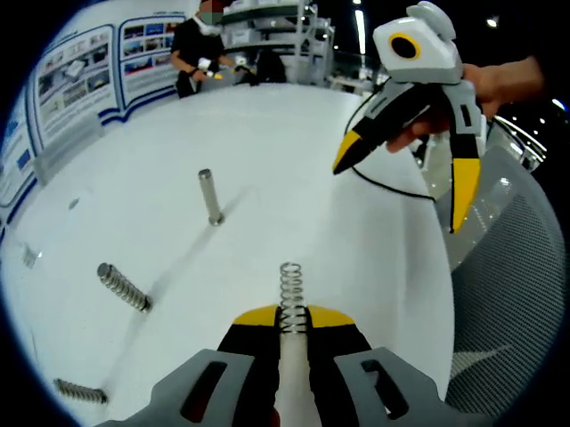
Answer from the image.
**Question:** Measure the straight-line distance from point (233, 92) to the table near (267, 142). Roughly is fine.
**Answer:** 32 in.

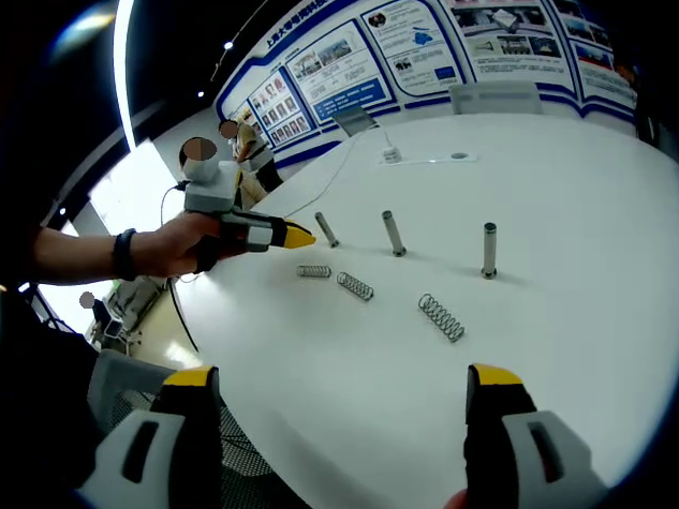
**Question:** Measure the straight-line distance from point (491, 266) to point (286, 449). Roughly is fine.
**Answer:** 10 in.

